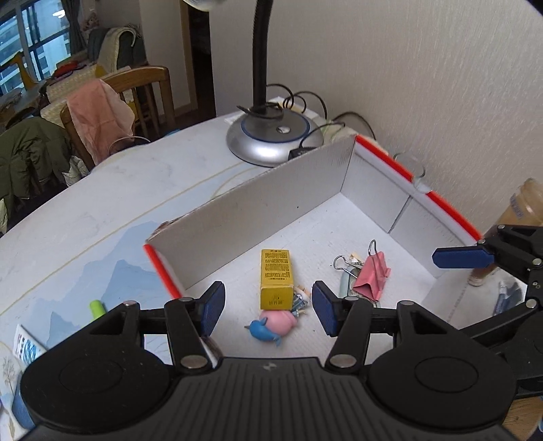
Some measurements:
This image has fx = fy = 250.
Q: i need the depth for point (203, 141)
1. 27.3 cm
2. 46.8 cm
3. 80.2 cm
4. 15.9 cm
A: 2
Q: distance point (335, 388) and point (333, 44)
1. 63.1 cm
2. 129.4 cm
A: 1
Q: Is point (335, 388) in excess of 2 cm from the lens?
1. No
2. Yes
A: 2
